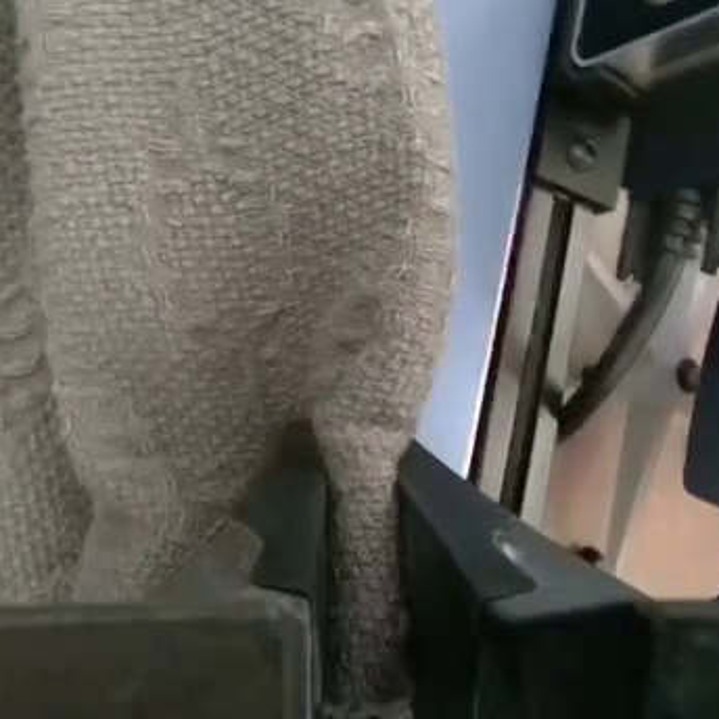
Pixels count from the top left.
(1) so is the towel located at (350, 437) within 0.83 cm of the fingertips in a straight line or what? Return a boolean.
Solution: false
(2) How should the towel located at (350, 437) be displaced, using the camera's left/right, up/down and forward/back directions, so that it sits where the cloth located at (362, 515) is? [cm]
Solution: 0.1 cm right; 0.9 cm down; 0.6 cm back
